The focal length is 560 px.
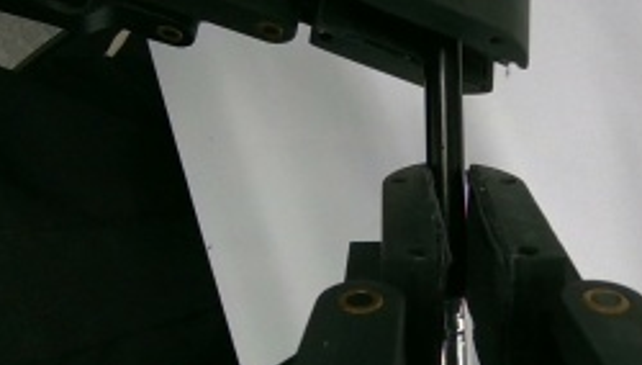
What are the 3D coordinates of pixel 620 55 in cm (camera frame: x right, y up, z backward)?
(10.0, 4.3, -17.4)

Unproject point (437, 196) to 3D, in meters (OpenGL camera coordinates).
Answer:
(0.019, -0.002, -0.088)

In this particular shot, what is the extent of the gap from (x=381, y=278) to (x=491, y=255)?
16 millimetres

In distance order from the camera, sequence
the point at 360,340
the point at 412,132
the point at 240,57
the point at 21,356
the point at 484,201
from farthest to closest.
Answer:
the point at 21,356 > the point at 240,57 > the point at 412,132 > the point at 484,201 > the point at 360,340

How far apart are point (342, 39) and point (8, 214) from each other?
0.709 ft

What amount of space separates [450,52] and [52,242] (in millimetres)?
225

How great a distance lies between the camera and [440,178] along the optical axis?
0.288ft

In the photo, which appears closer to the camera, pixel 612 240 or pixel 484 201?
pixel 484 201

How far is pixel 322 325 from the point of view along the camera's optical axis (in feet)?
0.216

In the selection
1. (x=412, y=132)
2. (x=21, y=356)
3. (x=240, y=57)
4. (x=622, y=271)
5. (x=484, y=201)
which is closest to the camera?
(x=484, y=201)

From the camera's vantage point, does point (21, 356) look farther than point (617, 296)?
Yes

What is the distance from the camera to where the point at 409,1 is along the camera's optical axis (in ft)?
0.276

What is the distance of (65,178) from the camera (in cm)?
27.5

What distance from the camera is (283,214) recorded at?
0.217 m

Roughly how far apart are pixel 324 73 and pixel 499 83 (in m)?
0.066

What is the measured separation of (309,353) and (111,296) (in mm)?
221

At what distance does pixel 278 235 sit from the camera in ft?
0.711

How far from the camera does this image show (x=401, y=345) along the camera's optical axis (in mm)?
62

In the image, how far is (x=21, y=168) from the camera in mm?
275

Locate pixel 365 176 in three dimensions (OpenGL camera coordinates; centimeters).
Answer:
(1.7, 0.2, -20.5)

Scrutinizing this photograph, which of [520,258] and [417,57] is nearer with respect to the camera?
[520,258]

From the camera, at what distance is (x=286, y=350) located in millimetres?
212

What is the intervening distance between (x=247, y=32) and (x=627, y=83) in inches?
5.11
